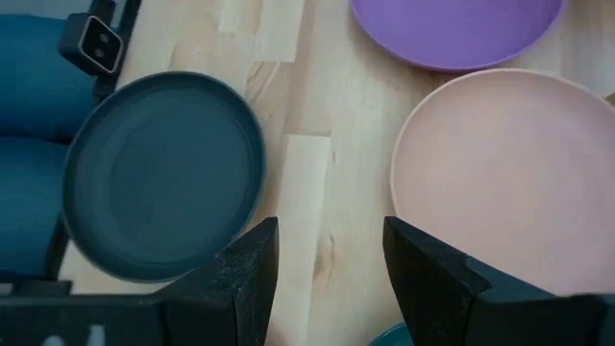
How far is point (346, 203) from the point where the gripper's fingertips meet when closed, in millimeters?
173

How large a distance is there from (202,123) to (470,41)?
272 millimetres

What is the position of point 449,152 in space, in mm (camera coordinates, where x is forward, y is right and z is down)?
(275, 128, -21)

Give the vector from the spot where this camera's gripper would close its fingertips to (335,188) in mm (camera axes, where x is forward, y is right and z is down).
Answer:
(175, 17, -7)

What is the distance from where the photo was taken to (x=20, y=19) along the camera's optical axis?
0.488 metres

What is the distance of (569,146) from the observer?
0.865ft

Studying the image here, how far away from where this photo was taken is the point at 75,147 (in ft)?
0.961

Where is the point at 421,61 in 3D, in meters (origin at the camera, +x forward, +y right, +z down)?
(0.277, 0.104, -0.103)

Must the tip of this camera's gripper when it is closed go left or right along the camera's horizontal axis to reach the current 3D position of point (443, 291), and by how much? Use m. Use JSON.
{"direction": "right", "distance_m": 0.020}

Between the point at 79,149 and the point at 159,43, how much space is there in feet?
0.469

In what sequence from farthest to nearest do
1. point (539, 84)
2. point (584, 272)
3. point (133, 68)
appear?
point (133, 68) > point (539, 84) > point (584, 272)

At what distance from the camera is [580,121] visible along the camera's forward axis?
262 millimetres

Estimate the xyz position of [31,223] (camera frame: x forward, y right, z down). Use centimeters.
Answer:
(44.0, -39.3, 6.8)

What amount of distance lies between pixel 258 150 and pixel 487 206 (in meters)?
0.204

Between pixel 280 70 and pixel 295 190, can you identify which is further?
pixel 280 70

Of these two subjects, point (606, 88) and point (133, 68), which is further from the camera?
point (133, 68)

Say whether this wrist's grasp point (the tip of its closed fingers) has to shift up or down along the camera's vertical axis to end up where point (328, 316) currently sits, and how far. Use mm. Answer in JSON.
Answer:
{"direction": "down", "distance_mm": 99}

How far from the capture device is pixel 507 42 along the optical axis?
285mm

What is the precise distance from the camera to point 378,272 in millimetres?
262

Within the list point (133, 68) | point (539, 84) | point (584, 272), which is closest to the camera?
point (584, 272)

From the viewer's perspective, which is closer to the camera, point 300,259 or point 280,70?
point 300,259

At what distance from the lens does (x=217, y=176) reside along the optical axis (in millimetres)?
293

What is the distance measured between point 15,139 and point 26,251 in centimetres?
17.9

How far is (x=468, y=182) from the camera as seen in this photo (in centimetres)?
26.8

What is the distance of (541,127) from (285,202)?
0.236 meters

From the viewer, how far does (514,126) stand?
0.899 ft

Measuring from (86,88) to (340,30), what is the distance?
0.402 meters
